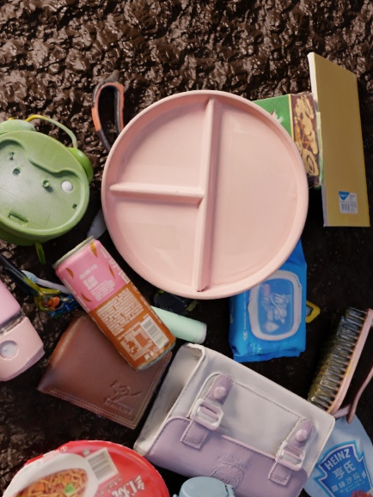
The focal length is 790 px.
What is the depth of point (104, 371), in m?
0.867
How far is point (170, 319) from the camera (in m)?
0.874
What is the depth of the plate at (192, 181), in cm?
88.1
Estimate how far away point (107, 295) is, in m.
0.817
